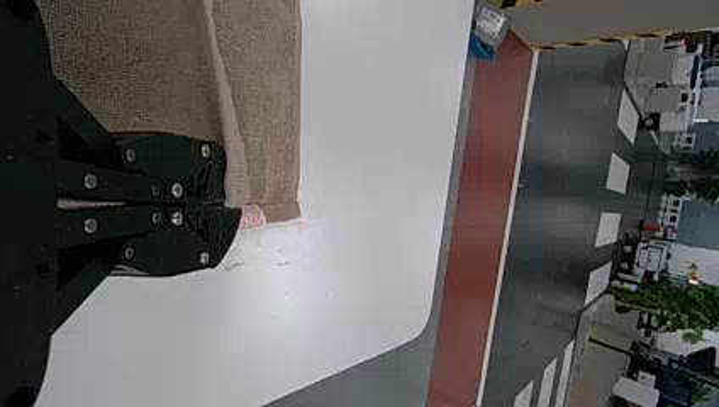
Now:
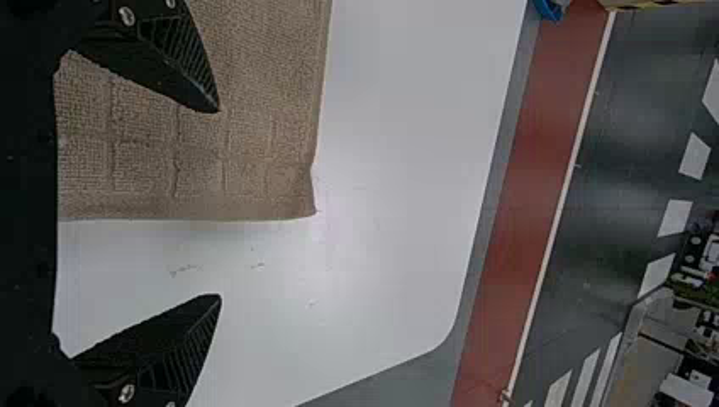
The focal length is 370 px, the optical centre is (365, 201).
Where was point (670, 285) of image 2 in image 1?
[611, 291]
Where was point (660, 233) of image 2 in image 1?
[597, 243]
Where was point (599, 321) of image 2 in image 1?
[553, 330]
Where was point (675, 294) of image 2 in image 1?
[616, 299]
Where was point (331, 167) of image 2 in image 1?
[335, 186]
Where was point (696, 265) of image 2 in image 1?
[630, 271]
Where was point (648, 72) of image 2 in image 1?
[570, 101]
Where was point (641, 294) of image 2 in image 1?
[587, 301]
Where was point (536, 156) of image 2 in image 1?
[483, 179]
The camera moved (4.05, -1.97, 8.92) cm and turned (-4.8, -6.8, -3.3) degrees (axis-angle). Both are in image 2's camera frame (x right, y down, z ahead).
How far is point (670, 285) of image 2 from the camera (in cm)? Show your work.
Match in image 1: (611, 291)
Lens distortion: small
Corrected for the turn = (611, 291) rotated by (4.8, 6.8, 3.3) degrees = (669, 282)
Parallax in y = 282 - 285 = -3 px, too small to triangulate
Depth: about 649.4 cm
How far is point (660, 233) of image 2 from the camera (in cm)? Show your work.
Match in image 1: (597, 243)
Lens distortion: small
Corrected for the turn = (597, 243) rotated by (4.8, 6.8, 3.3) degrees = (659, 230)
Parallax in y = 230 - 233 = -3 px, too small to triangulate
Depth: about 523.8 cm
